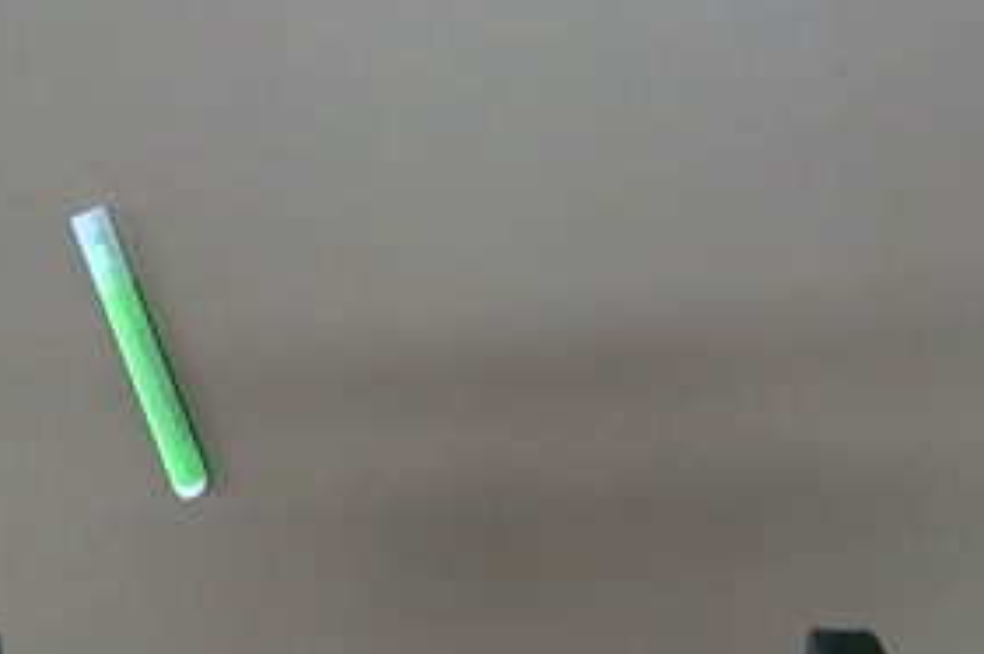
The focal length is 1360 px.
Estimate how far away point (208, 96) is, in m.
0.57
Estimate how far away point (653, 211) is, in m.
0.56
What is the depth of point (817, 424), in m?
0.56
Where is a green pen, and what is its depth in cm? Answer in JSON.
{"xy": [99, 239], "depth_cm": 57.9}
